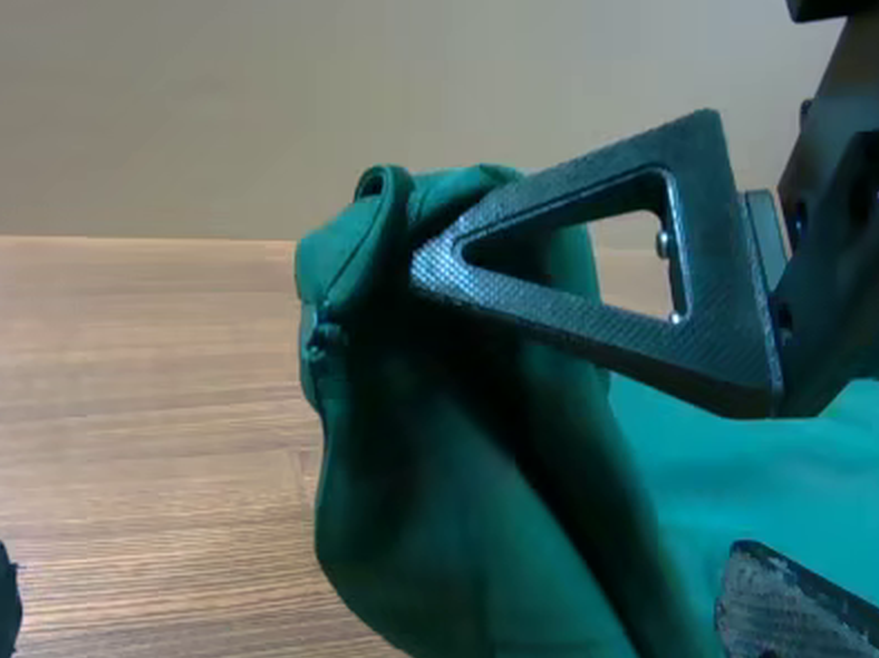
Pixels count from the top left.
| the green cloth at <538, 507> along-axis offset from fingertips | 69 millimeters |
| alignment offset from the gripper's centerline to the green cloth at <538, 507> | 41 millimeters to the right, 47 millimeters down |
